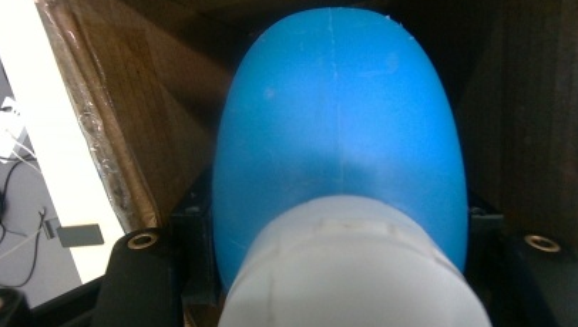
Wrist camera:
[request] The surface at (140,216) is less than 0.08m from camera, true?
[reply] Yes.
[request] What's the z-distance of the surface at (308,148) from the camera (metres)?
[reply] It's roughly 0.072m from the lens.
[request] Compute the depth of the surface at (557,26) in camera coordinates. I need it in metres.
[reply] Roughly 0.060m.
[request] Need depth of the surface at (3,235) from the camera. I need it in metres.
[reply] 1.131m, roughly.
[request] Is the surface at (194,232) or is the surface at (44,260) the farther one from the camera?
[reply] The surface at (44,260) is the more distant one.
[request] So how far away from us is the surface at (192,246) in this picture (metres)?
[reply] About 0.079m from the camera.
